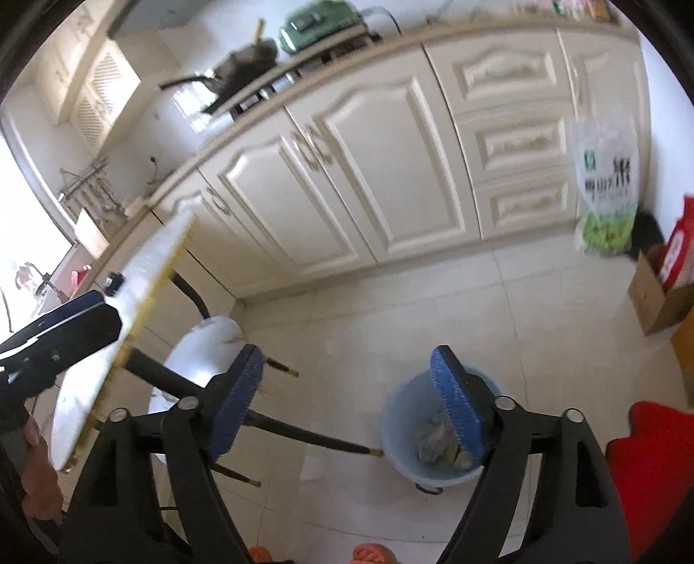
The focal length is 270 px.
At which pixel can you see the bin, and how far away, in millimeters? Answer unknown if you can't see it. (408,434), 559 millimetres
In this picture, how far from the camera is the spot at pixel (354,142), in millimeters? 704 millimetres
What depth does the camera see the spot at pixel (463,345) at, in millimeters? 760 millimetres
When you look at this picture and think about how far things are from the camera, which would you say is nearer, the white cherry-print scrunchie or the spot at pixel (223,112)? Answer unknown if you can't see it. unknown
